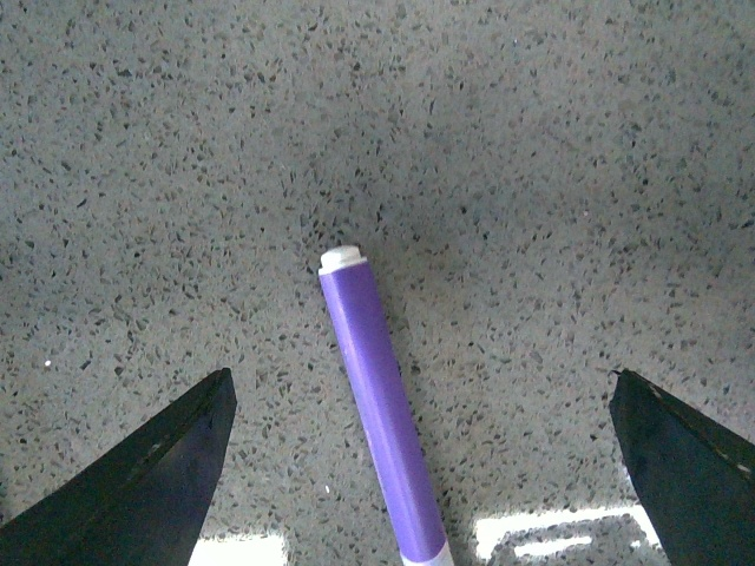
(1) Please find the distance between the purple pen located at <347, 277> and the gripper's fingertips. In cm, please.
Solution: Close to 4.6 cm.
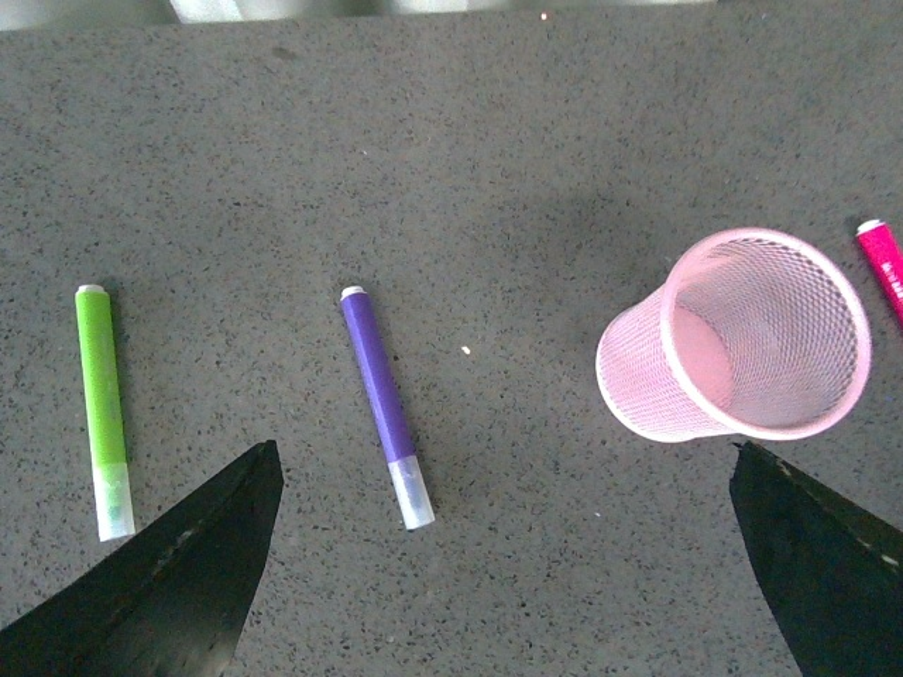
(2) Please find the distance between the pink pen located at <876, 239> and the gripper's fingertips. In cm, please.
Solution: Close to 37.6 cm.
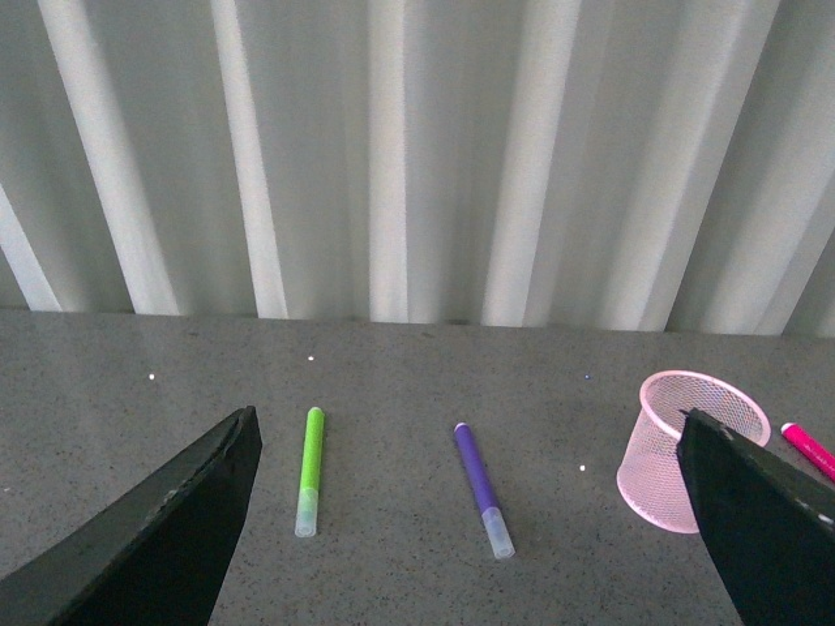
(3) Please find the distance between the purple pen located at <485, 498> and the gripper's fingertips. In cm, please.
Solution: Close to 34.5 cm.
